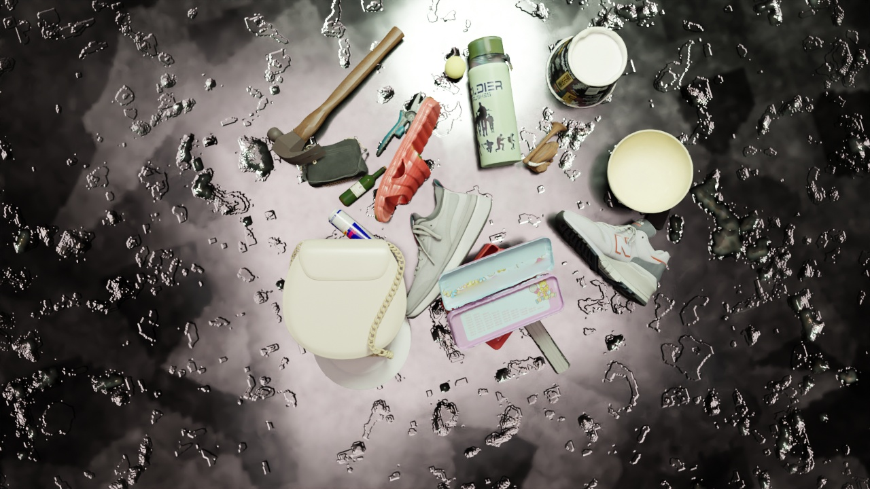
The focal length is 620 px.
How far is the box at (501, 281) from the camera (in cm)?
107.5
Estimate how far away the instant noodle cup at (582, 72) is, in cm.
112.8
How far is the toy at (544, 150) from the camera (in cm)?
116.1
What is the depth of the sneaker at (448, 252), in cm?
113.9
